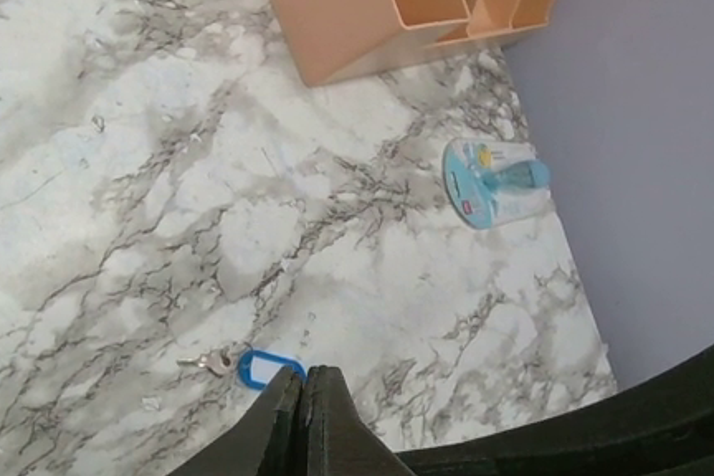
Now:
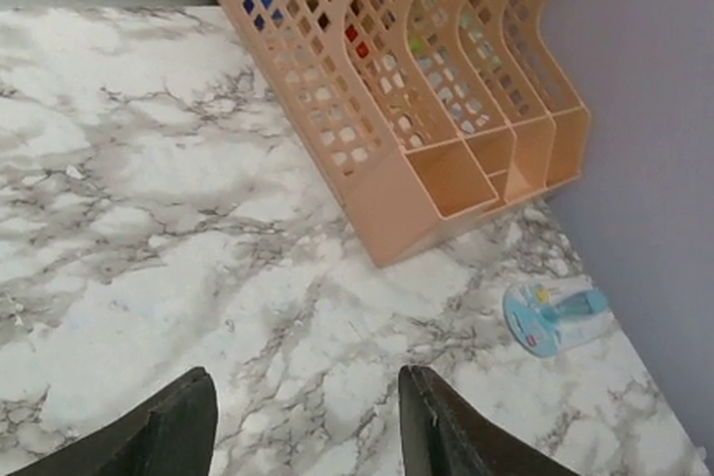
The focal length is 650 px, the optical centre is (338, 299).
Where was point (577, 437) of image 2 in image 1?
[498, 321]
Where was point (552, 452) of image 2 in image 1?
[472, 335]
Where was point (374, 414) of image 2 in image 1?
[281, 269]
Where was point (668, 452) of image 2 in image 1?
[579, 346]
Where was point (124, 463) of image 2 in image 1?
on the gripper
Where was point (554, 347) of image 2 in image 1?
[489, 219]
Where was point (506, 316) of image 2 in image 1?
[444, 175]
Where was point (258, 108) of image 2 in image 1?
out of view
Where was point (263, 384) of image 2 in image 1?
[139, 212]
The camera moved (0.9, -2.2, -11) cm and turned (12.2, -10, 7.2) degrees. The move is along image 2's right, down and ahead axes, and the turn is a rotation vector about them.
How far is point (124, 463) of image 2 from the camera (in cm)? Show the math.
In image 1: it moves with the camera, so can't triangulate
Estimated depth ≈ 8.9 cm
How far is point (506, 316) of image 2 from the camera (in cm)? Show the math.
In image 1: (444, 175)
Lens distortion: small
With the camera's turn undone = (444, 175) rotated by (-12.2, 10, -7.2) degrees = (553, 293)
Disparity in x = 553 - 506 = 47 px
Pixels from centre = 553 - 338 = 215 px
Depth = (focal length · move right - pixels from centre · move ahead) / disparity = (650 · 0.9 - 215 · (-11)) / 47 = (585 - (-2365)) / 47 = 2950 / 47 = 62.8 cm
